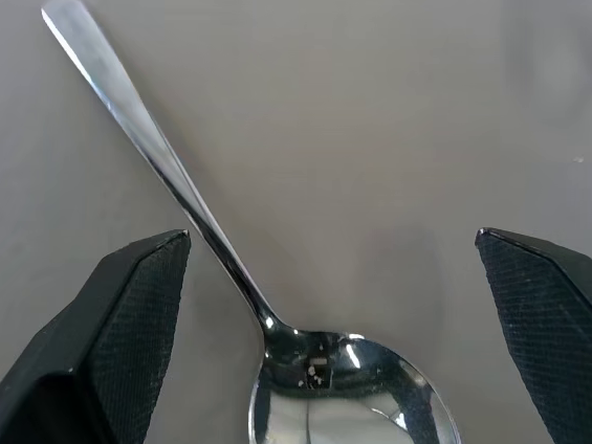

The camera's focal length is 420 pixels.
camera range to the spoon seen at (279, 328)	105 millimeters
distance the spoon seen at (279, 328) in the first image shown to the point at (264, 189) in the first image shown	38 millimeters
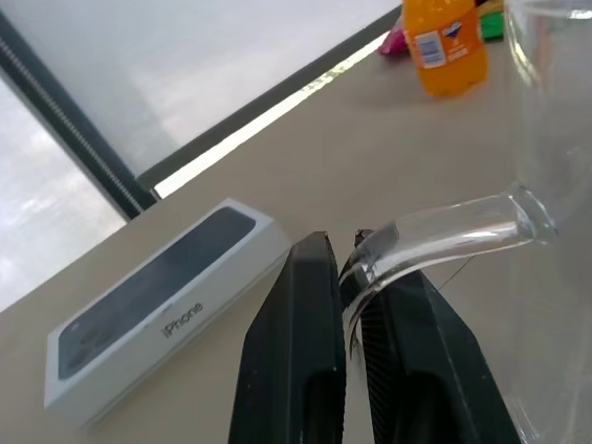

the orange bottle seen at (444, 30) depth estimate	334 millimeters
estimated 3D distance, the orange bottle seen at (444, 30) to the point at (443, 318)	332 millimeters
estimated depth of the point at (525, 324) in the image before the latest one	82 millimeters
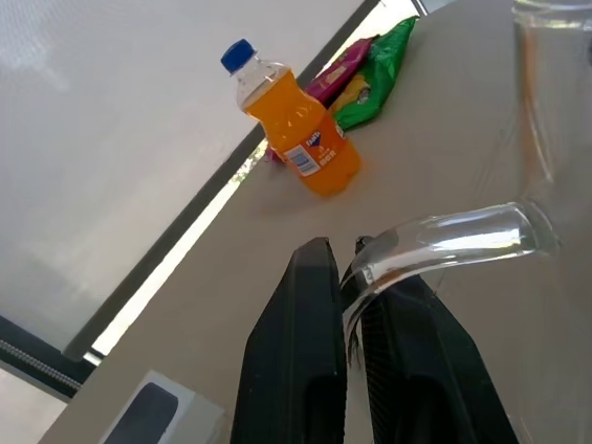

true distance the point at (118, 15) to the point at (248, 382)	720 millimeters
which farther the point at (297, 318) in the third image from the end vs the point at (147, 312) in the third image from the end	the point at (297, 318) in the third image from the end
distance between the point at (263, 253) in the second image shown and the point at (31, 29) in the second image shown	524 millimeters
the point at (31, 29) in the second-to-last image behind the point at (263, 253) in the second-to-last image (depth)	278 millimeters
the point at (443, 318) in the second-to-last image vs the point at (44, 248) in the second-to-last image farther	the point at (44, 248) in the second-to-last image
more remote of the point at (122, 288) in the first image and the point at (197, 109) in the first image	the point at (197, 109) in the first image
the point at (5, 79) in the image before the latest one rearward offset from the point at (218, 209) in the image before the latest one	232 millimeters
